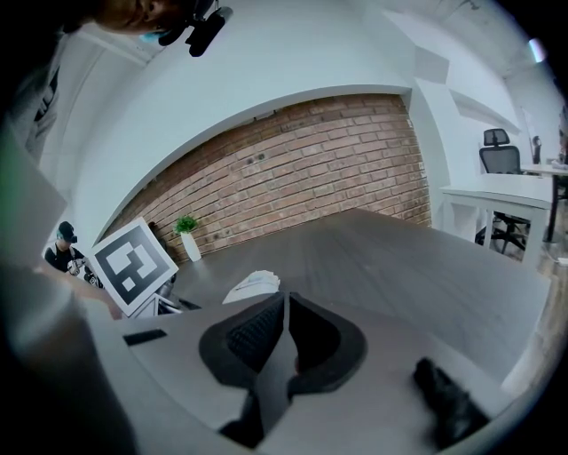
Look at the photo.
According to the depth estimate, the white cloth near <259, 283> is 222 mm from the camera.
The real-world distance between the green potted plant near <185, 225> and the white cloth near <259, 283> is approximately 766 mm.
